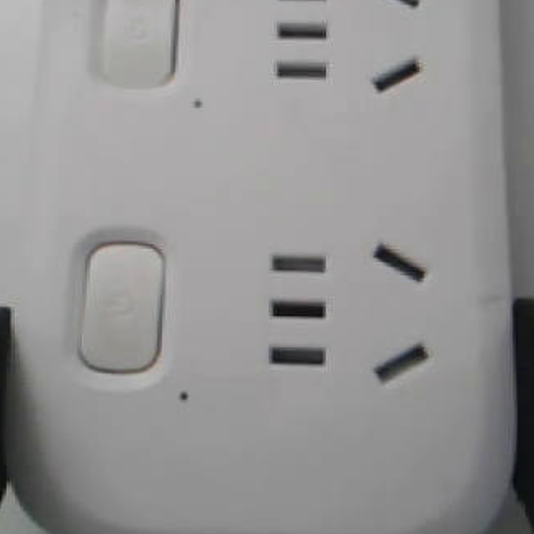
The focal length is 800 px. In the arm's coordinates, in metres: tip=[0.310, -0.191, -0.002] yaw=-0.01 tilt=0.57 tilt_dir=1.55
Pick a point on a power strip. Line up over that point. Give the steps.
Power strip: at (261, 371)
Going straight down, the gripper lands at: (263, 394)
Offset right in the image ≈ 0.000 m
Offset up in the image ≈ 0.004 m
Image right, in the arm's axes = (cos(yaw), sin(yaw)) = (cos(-0.01), sin(-0.01)) = (1.000, -0.010)
Image up, in the arm's axes = (-sin(yaw), cos(yaw)) = (0.010, 1.000)
Move = offset right * image right + offset up * image up = 0.000 * (1.000, -0.010) + 0.004 * (0.010, 1.000) = (0.000, 0.004) m
Target = tip + move = (0.310, -0.191) + (0.000, 0.004) = (0.310, -0.187) m
Distance to move = sqrt(0.000^2 + 0.004^2) = 0.004 m
Lined up before the move (within 0.02 m)? 0.004 < 0.02, so yes
